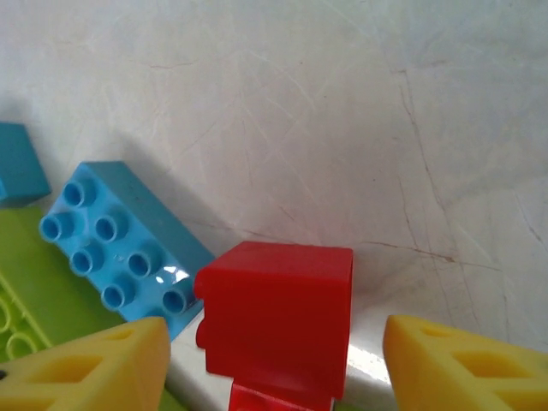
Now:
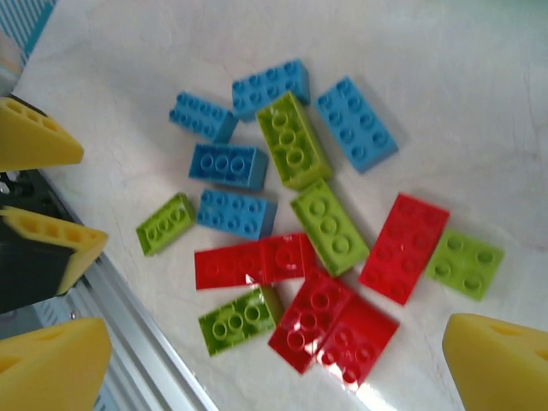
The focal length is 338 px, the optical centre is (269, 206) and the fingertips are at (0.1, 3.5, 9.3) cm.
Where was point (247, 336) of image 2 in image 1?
out of view
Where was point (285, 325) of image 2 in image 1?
out of view
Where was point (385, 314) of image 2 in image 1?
out of view
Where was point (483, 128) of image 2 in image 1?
[354, 211]
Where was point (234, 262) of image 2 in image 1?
out of view
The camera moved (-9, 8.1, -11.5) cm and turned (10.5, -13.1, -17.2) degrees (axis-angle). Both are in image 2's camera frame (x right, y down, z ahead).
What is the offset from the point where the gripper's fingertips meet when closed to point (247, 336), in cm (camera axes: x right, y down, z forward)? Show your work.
Same point in image 1: out of view, so can't triangulate
Depth ≈ 24.9 cm
Right of the camera = (x - centre x) * depth / focal length = (247 - 269) * 24.9 / 338 = -1.6 cm
Down from the camera = (y - centre y) * depth / focal length = (336 - 206) * 24.9 / 338 = 9.6 cm
Offset = (right, down, depth) - fingertips = (-1.6, 9.6, 24.9) - (0.1, 3.5, 9.3) = (-1.7, 6.1, 15.6) cm
Between the fingers? no
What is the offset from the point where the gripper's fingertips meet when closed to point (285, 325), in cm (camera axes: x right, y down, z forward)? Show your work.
Same point in image 1: out of view, so can't triangulate
Depth ≈ 23.1 cm
Right of the camera = (x - centre x) * depth / focal length = (285 - 269) * 23.1 / 338 = 1.1 cm
Down from the camera = (y - centre y) * depth / focal length = (325 - 206) * 23.1 / 338 = 8.1 cm
Offset = (right, down, depth) - fingertips = (1.1, 8.1, 23.1) - (0.1, 3.5, 9.3) = (1.0, 4.6, 13.8) cm
Between the fingers? no
